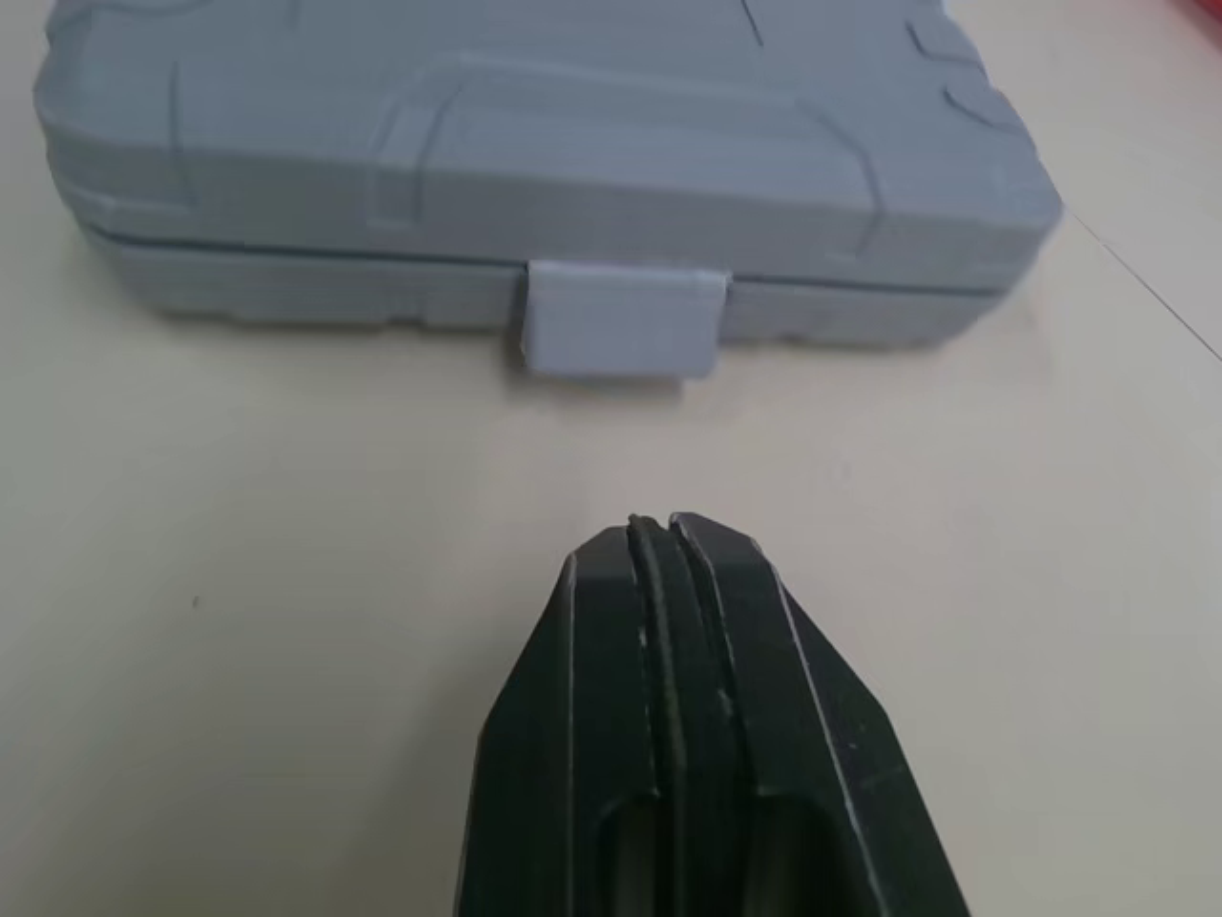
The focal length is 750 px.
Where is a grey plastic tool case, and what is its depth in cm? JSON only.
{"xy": [676, 176], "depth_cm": 12.5}
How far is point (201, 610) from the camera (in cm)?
11.3
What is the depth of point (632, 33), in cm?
14.2
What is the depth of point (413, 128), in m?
0.12
